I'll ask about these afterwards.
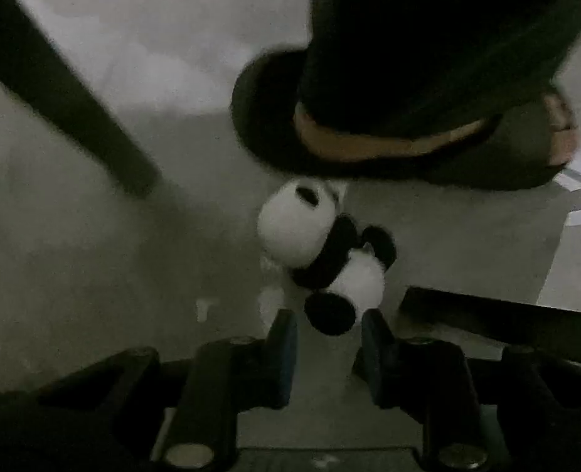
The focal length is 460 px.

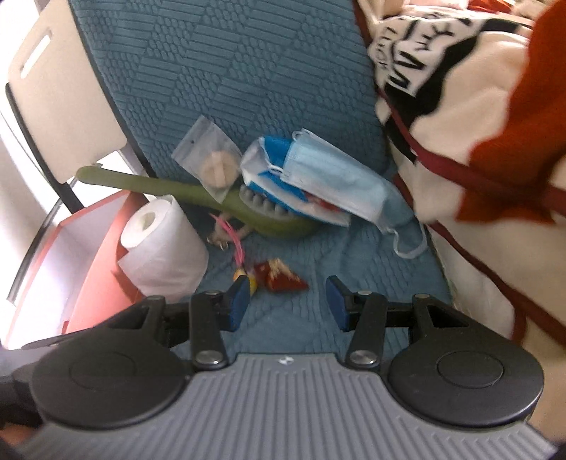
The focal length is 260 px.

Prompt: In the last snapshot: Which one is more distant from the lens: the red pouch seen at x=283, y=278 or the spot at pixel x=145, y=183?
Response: the spot at pixel x=145, y=183

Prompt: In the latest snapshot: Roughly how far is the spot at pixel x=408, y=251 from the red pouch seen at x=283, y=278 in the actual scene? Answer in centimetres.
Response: ~14.9 centimeters

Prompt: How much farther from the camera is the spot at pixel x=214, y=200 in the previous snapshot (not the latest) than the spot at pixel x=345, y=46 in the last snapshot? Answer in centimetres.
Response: 9.7 centimeters

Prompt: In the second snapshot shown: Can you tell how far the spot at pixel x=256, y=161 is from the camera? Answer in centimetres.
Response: ~30.8 centimeters

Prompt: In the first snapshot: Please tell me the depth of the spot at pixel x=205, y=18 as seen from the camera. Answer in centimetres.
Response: ~36.4 centimeters

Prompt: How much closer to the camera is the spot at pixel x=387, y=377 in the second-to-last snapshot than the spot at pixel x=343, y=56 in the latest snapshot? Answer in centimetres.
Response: 17.9 centimeters

